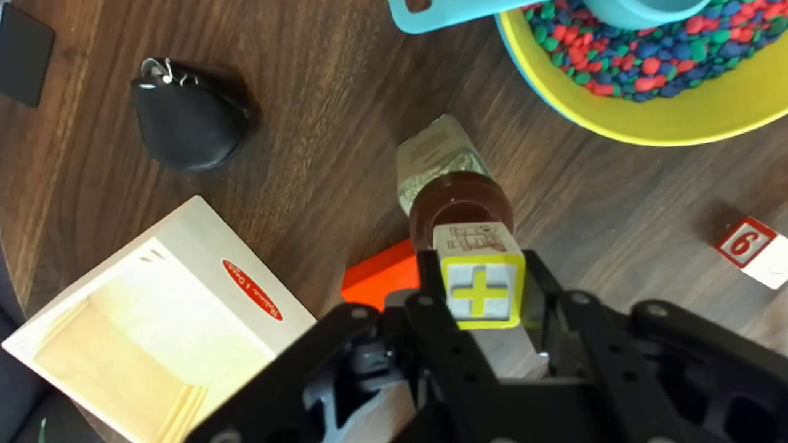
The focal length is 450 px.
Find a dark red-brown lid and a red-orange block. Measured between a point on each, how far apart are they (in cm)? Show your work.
Dark red-brown lid: pixel (455, 199), depth: about 18.2 cm
Red-orange block: pixel (382, 275), depth: about 29.0 cm
Difference in the image plane: about 5.4 cm
Depth difference = 29.0 - 18.2 = 10.8 cm
Total distance = sqrt(difference in the image plane^2 + depth difference^2) = sqrt(5.4^2 + 10.8^2) = 12.1 cm
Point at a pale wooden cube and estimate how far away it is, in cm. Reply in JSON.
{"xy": [478, 289], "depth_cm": 15.2}
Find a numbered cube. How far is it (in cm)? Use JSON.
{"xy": [756, 250], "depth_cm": 29.2}
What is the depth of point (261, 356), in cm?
34.8
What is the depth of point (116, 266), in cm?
24.9
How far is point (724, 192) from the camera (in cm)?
29.8
